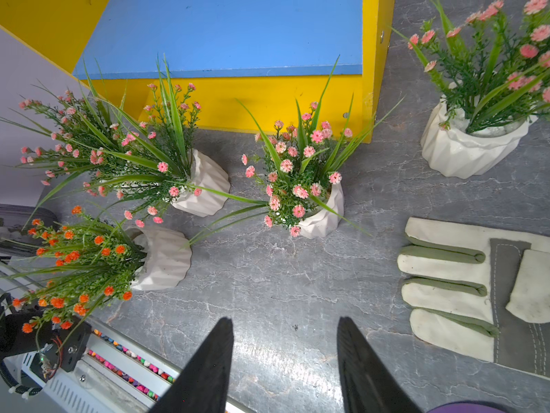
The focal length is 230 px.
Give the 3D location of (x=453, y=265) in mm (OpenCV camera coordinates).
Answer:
(206, 64, 261)

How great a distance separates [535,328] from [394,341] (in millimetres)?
133

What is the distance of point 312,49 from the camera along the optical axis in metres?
0.237

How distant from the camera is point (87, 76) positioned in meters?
0.356

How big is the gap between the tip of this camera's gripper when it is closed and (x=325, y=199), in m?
0.186

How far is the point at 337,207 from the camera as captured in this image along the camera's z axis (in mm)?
274

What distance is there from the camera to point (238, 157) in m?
0.420

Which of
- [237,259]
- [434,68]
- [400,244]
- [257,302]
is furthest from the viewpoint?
[237,259]

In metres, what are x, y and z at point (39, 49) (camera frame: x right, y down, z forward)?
(-0.357, -0.221, 0.356)

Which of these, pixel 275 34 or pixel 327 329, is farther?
pixel 327 329

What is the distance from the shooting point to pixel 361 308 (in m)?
0.293

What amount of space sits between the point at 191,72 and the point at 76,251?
0.237m

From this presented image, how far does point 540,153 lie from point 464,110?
0.447ft

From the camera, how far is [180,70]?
304mm

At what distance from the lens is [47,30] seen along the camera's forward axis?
360 millimetres

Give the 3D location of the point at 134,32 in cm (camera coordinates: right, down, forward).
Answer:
(-22.3, -25.8, 36.8)

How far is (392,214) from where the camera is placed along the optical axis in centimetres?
30.6

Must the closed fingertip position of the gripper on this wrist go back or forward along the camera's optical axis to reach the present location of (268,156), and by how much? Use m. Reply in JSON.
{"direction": "forward", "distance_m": 0.138}

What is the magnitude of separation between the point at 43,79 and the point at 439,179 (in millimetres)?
874

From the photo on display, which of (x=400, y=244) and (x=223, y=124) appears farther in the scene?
(x=223, y=124)

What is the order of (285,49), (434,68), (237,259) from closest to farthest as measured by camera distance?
(434,68), (285,49), (237,259)

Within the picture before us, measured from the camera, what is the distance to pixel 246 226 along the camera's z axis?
1.240 feet

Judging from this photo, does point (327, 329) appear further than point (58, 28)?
No

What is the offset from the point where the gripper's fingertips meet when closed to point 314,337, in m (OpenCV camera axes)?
(0.048, 0.110, 0.206)

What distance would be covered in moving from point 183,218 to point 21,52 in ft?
1.806

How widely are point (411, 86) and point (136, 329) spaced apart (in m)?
0.571

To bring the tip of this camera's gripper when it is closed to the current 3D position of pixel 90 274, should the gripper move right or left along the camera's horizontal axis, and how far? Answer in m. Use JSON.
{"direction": "left", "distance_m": 0.207}
